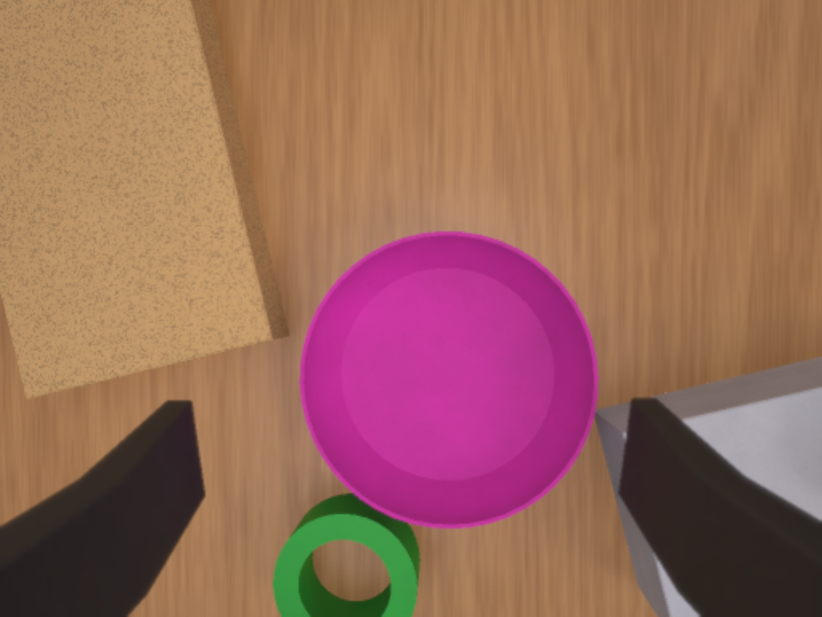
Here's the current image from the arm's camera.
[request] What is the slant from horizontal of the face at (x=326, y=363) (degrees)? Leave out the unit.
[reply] 51
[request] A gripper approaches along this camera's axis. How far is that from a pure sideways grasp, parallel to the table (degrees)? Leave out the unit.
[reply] 86
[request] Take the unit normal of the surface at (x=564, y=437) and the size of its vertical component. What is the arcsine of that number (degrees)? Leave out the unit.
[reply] 34
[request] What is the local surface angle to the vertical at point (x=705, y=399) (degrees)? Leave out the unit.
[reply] 0
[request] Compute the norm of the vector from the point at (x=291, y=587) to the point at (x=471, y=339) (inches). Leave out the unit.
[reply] 4.1
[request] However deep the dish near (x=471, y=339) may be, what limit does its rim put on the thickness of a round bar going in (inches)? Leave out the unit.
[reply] 3.8
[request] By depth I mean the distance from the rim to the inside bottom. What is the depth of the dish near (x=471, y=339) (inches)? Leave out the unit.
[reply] 0.6
